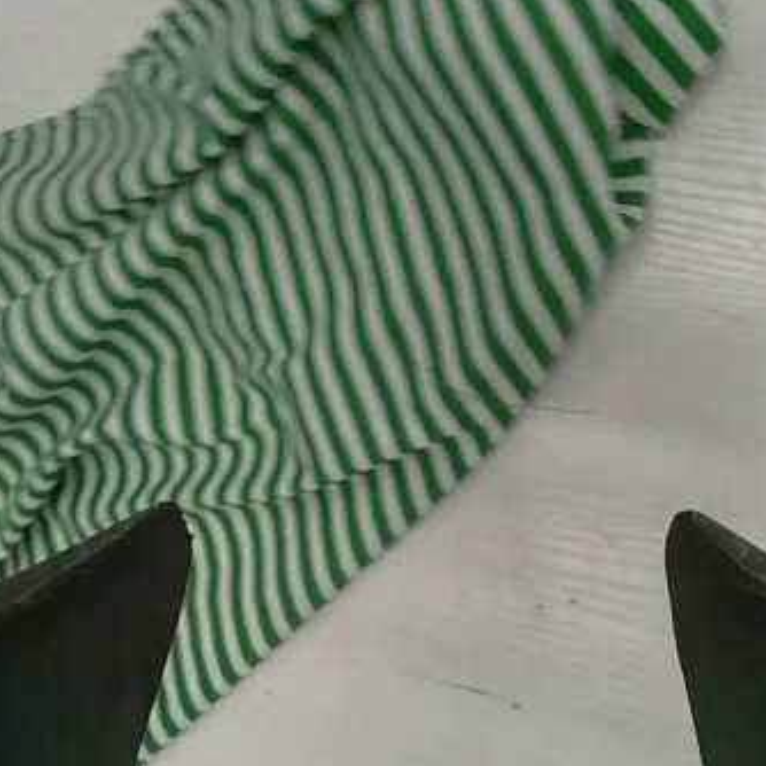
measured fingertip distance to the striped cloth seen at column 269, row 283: 17 cm
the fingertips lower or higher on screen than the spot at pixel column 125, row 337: lower
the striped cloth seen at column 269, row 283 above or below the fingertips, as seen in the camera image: above
